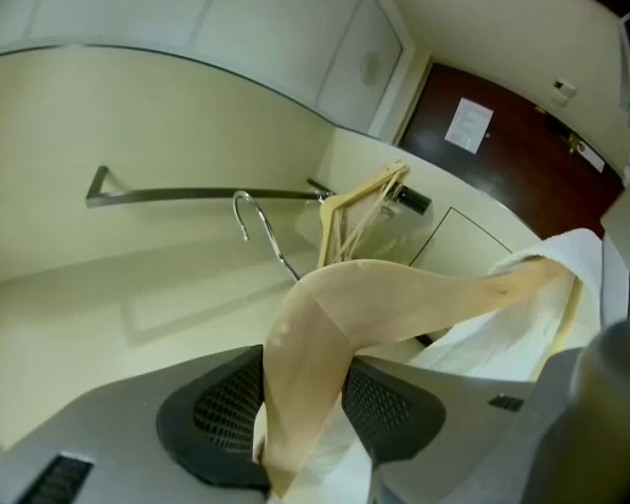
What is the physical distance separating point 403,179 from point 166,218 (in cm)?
73.7

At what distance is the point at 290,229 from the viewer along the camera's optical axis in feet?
3.077

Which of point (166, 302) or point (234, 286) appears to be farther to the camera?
point (234, 286)

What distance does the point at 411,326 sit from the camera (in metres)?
0.092

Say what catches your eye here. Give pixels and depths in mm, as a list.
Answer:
- rail (183,194): 305 mm

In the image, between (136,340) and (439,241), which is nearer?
(136,340)

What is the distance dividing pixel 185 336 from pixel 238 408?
396 mm

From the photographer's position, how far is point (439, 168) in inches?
21.52

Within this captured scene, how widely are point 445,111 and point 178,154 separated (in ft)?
5.122

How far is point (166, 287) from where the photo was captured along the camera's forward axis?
0.401 meters

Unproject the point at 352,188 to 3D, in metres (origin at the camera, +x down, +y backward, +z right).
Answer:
(-0.271, -0.757, 0.159)

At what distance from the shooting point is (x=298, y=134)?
636 mm

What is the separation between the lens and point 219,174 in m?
0.517

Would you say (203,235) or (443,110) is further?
(443,110)

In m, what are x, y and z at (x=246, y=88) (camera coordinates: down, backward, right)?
(-0.467, -0.398, -0.185)

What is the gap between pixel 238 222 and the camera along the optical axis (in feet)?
2.164

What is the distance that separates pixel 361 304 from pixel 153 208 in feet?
1.996

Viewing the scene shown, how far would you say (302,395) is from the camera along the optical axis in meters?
0.082
